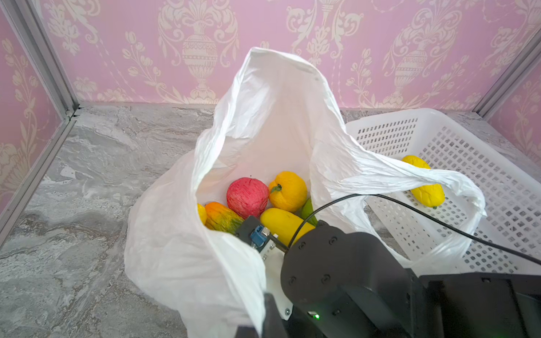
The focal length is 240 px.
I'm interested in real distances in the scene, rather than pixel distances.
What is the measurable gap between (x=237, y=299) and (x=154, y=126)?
0.543m

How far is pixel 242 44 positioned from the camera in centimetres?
56.6

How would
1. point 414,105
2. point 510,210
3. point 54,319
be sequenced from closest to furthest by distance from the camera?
point 54,319 < point 510,210 < point 414,105

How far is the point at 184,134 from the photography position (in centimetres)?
54.4

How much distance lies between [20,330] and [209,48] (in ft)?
1.789

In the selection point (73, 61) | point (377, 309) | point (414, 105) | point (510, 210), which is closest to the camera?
point (377, 309)

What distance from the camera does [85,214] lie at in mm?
389

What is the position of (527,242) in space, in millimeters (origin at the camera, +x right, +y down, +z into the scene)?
(436, 116, 434)

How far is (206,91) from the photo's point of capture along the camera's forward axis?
0.635m

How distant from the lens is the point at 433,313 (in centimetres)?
18.1

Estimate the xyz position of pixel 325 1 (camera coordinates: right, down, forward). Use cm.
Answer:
(11.8, -33.9, 53.3)

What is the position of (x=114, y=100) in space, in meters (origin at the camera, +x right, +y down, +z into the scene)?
(-0.399, -0.163, 0.609)

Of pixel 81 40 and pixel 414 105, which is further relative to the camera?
pixel 414 105

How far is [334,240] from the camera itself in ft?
0.564

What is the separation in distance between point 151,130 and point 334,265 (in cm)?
51.0

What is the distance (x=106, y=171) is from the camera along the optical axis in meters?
0.450

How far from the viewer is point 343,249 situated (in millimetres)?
162

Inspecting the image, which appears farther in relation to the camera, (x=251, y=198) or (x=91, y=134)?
(x=91, y=134)

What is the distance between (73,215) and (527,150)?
1.105 meters

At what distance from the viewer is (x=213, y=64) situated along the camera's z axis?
590 mm

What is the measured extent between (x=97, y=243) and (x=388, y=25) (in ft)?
2.378
